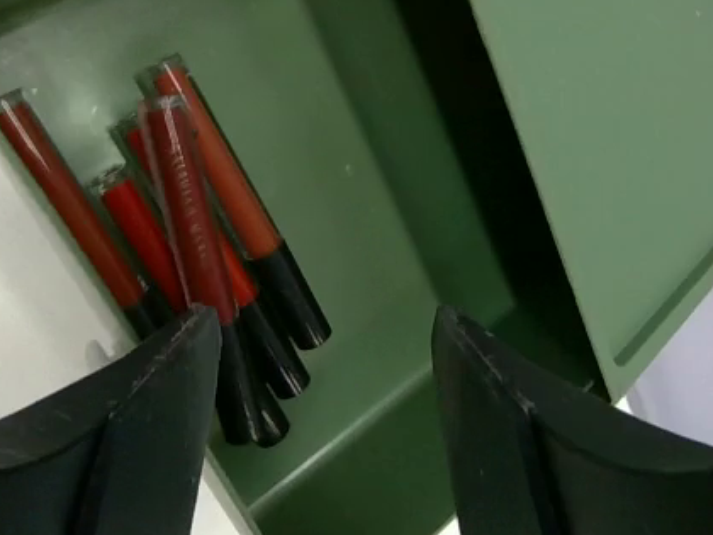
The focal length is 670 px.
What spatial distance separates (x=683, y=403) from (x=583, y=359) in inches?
18.20

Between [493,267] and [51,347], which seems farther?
[51,347]

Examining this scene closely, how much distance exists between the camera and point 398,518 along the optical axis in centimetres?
21.3

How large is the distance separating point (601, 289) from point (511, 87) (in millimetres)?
76

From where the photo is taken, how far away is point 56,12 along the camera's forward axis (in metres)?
0.174

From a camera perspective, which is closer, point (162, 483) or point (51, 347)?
point (162, 483)

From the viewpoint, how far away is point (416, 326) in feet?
0.861

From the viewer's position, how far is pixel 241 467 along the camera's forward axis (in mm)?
230

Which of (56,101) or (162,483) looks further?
(56,101)

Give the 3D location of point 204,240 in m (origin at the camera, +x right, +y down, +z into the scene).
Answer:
(-0.042, -0.008, 0.182)

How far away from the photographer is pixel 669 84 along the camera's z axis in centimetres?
22.4

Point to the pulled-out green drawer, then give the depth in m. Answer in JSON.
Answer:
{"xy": [345, 141], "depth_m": 0.232}

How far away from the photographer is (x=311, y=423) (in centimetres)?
24.2

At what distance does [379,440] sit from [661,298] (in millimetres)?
110

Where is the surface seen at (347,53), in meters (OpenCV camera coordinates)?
(-0.003, -0.073, 0.225)

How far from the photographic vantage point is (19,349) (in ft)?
1.040

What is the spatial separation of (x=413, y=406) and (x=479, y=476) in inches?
6.29

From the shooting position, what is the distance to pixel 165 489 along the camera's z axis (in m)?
0.097
